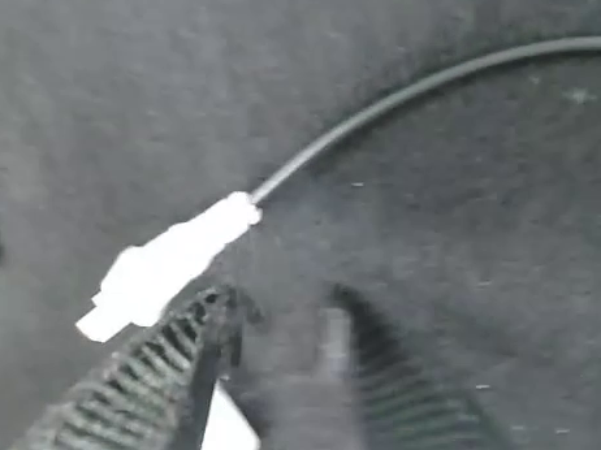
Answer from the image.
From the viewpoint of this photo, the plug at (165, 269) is 5.8in away.
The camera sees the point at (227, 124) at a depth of 5.5in.
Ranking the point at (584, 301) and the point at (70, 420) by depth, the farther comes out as the point at (584, 301).
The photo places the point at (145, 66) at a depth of 5.4in.
